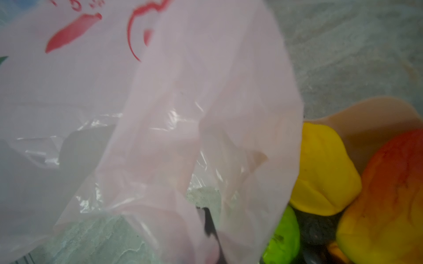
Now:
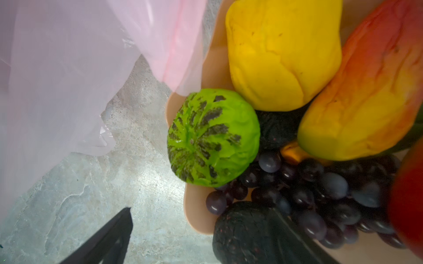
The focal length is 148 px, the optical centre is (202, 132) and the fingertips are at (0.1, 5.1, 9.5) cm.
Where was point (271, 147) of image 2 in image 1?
[314, 243]
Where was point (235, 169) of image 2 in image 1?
[280, 262]
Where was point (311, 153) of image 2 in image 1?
[352, 260]
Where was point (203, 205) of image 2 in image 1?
out of view
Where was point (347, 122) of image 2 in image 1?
[375, 240]
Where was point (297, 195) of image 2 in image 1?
out of view
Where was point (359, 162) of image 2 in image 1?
out of view
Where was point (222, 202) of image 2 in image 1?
out of view
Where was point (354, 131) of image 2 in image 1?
[382, 250]
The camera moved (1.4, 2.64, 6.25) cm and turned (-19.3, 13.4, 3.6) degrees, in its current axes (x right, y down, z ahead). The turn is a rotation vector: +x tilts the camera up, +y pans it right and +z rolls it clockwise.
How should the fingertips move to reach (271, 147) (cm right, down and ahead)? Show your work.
Same point in image 1: (314, 243)
Lens distortion: small, but non-square pixels can throw off triangulation
Depth by eye ≈ 13.5 cm
Right of the camera = (x - centre x) × depth / focal length = (271 - 202) × 13.5 / 148 = 6.3 cm
Down from the camera = (y - centre y) × depth / focal length = (147 - 132) × 13.5 / 148 = 1.4 cm
Offset = (right, down, depth) - fingertips = (6.3, 1.4, 13.5) - (0.1, 5.1, 9.5) = (6.2, -3.7, 4.0) cm
Between the fingers? no
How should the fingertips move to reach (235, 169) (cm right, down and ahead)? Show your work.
Same point in image 1: (280, 262)
Lens distortion: small, but non-square pixels can throw off triangulation
Depth by eye ≈ 9.1 cm
Right of the camera ≈ 2.0 cm
Down from the camera ≈ 2.1 cm
Offset = (right, down, depth) - fingertips = (2.0, 2.1, 9.1) - (0.1, 5.1, 9.5) = (1.9, -3.0, -0.4) cm
Between the fingers? no
